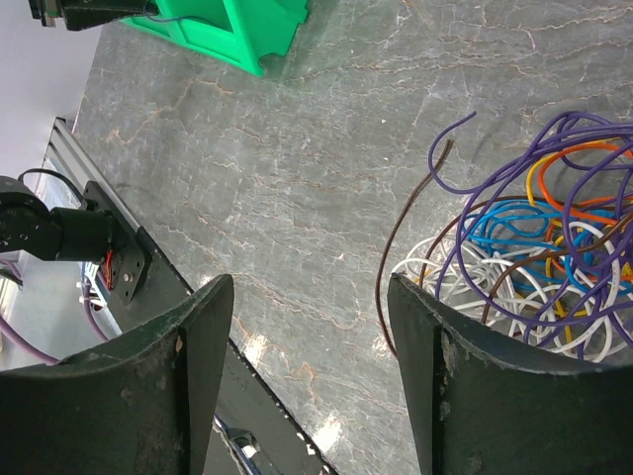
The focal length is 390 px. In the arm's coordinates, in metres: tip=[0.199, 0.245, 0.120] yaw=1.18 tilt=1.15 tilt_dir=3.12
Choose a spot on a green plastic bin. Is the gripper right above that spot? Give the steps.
Green plastic bin: at (244, 30)
Where the gripper would land: (421, 286)
Error right in the image ≈ -0.098 m
Error up in the image ≈ 0.182 m
Image right, in the arm's axes = (cos(yaw), sin(yaw)) = (cos(1.18), sin(1.18)) = (0.381, 0.925)
Image up, in the arm's axes = (-sin(yaw), cos(yaw)) = (-0.925, 0.381)
Move = error right × image right + error up × image up = -0.098 × (0.381, 0.925) + 0.182 × (-0.925, 0.381) = (-0.206, -0.021) m
Target = tip + move = (0.199, 0.245) + (-0.206, -0.021) = (-0.007, 0.224) m
Length of the move = √((-0.206)² + (-0.021)²) = 0.207 m
Lined up (within 0.02 m)? 0.207 ≥ 0.02, so no
